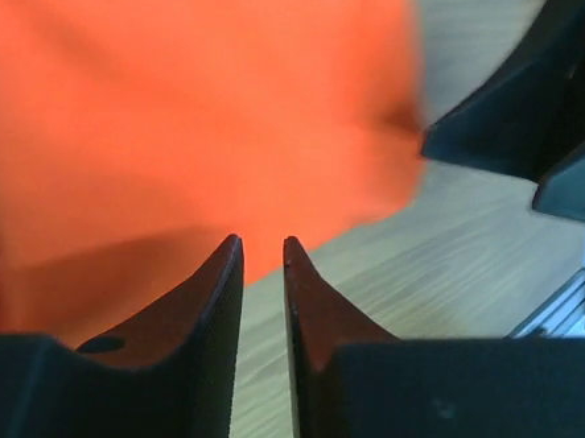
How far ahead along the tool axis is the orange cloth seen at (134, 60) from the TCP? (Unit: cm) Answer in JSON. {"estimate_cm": 6.6}
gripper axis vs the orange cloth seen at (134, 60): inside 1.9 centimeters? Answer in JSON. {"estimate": false}
